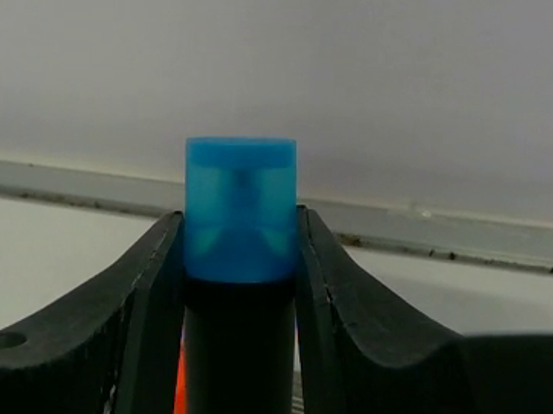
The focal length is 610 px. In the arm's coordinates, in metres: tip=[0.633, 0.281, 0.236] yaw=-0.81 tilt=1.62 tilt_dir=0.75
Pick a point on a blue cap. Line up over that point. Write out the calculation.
Blue cap: pixel (240, 181)
Where the gripper would land: (241, 226)
Offset right in the picture ≈ 0.006 m
Offset up in the picture ≈ -0.010 m, ignoring height (the point only appears above the landing spot because of the viewpoint)
Picture right, in the arm's axes = (cos(yaw), sin(yaw)) = (cos(-0.81), sin(-0.81)) = (0.689, -0.724)
Picture up, in the arm's axes = (-sin(yaw), cos(yaw)) = (0.724, 0.689)
Move = offset right · picture right + offset up · picture up = 0.006 · (0.689, -0.724) + (-0.010) · (0.724, 0.689) = (-0.003, -0.011) m
Target = tip + move = (0.633, 0.281) + (-0.003, -0.011) = (0.630, 0.270) m
Length of the move = √((-0.003)² + (-0.011)²) = 0.011 m
Lined up before the move (within 0.02 m)? 0.011 < 0.02, so yes
